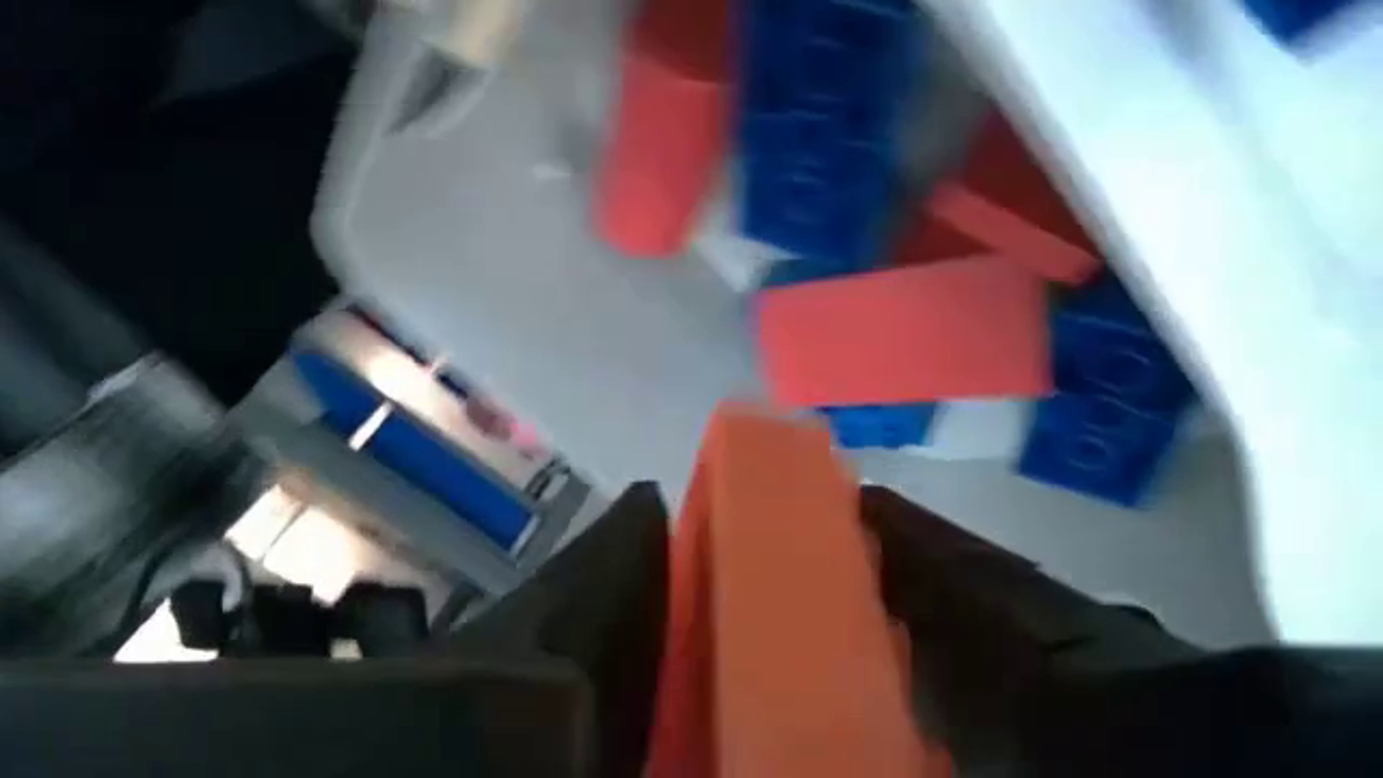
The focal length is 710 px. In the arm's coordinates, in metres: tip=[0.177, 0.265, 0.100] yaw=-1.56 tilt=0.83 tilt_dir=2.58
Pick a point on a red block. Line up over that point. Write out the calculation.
Red block: pixel (919, 333)
Where the gripper would land: (950, 204)
Error right in the picture ≈ 0.006 m (measured parallel to the ground, though from here the point appears left of the landing spot)
Error up in the picture ≈ -0.029 m
Picture right, in the arm's axes = (cos(yaw), sin(yaw)) = (cos(-1.56), sin(-1.56)) = (0.011, -1.000)
Picture up, in the arm's axes = (-sin(yaw), cos(yaw)) = (1.000, 0.011)
Move = error right * picture right + error up * picture up = 0.006 * (0.011, -1.000) + (-0.029) * (1.000, 0.011) = (-0.029, -0.006) m
Target = tip + move = (0.177, 0.265) + (-0.029, -0.006) = (0.148, 0.259) m
Distance to move = sqrt((-0.029)^2 + (-0.006)^2) = 0.030 m
Lined up to begin with (within 0.02 m)? 0.030 >= 0.02, so no
